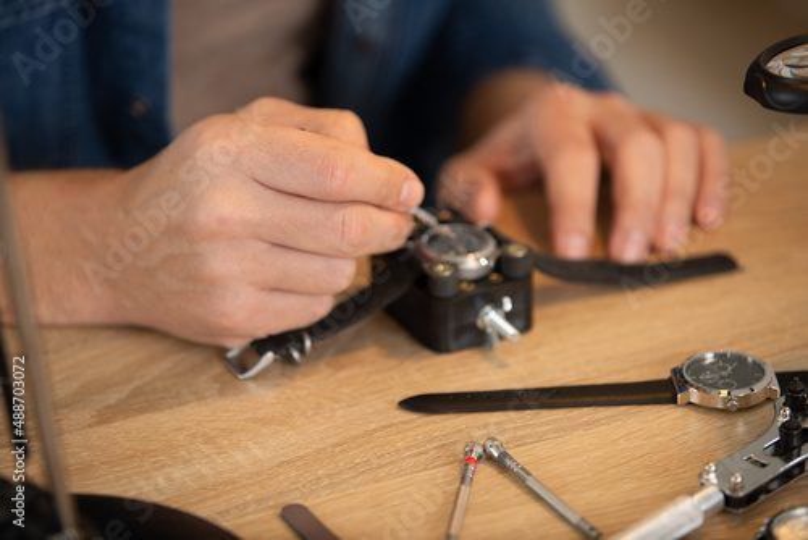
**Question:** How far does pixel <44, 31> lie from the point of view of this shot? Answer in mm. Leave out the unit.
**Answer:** 789

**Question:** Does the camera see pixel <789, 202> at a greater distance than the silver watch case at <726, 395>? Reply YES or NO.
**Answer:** YES

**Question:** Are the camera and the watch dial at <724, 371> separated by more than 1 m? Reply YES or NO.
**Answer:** NO

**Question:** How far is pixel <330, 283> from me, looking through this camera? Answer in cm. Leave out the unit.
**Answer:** 63.6

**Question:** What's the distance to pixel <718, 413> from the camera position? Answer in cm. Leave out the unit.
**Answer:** 59.2

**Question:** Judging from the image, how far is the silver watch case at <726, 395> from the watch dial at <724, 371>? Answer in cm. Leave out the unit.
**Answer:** 1.9

